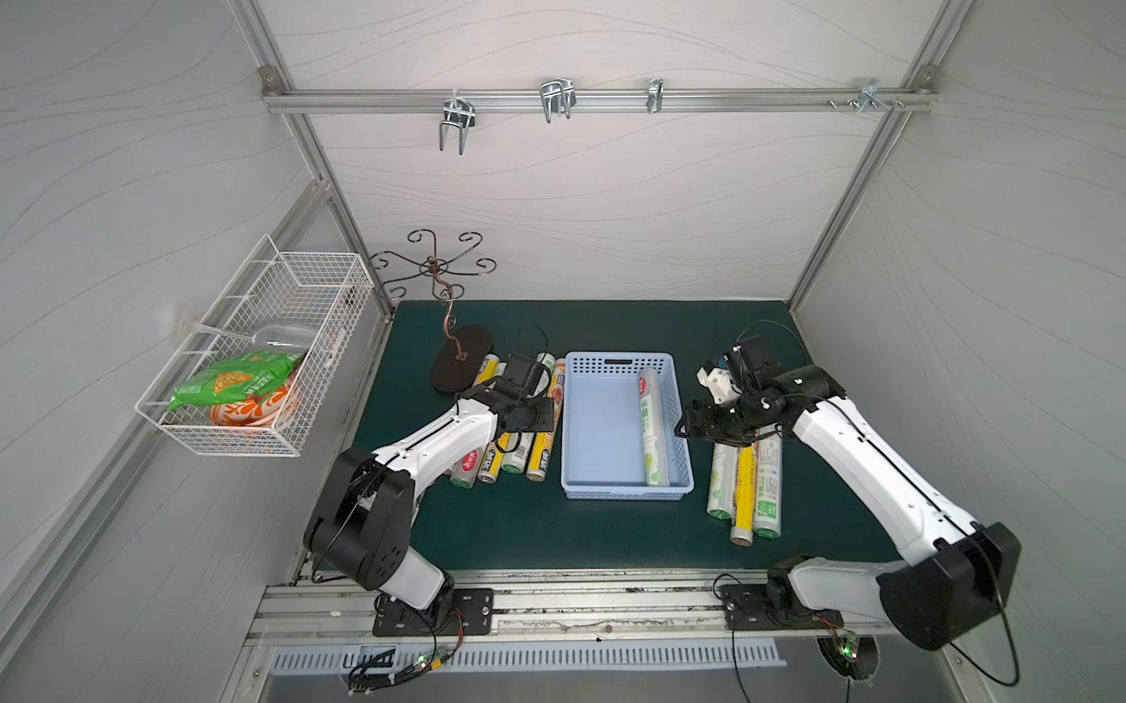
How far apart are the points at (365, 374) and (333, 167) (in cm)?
50.8
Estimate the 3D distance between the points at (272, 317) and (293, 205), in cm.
25.9
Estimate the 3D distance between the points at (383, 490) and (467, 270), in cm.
51.6
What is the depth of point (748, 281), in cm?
122.0
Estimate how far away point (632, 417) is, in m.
0.993
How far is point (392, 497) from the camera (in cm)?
43.8
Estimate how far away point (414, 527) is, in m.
0.835
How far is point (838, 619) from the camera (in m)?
0.741
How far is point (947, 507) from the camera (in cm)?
43.1
